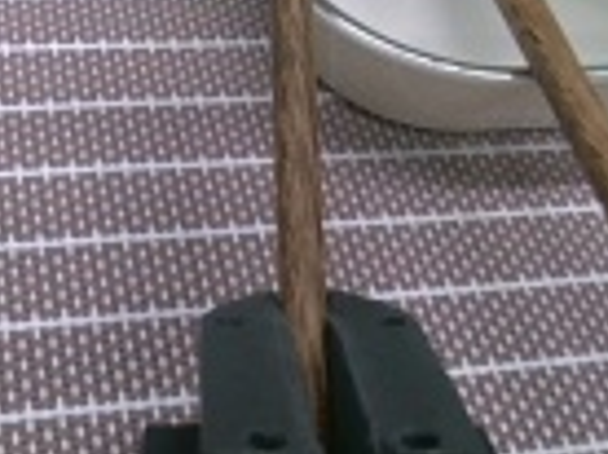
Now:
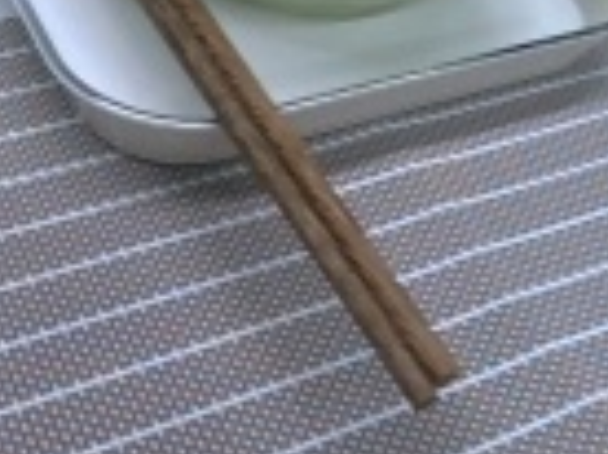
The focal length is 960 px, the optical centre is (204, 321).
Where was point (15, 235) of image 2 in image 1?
[176, 173]
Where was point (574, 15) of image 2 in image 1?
out of view
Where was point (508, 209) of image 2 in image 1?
out of view
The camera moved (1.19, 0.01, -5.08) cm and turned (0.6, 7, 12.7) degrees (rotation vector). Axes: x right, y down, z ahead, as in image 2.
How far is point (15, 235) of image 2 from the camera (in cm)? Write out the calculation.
In image 1: (176, 173)
Lens distortion: small
With the camera's turn undone = (176, 173) rotated by (-0.6, -7, -12.7) degrees = (27, 204)
Shift in y = 204 - 235 = -31 px
Pixels from centre = 204 - 321 = -117 px
Depth = (focal length * move down - pixels from centre * move ahead) / shift = (960 * 0.01 - (-117) * (-5.08)) / (-31) = (9.6 - 594.36) / (-31) = -584.76 / (-31) = 18.9 cm
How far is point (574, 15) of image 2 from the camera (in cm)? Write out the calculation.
In image 1: out of view, so can't triangulate
Depth ~ 24.4 cm
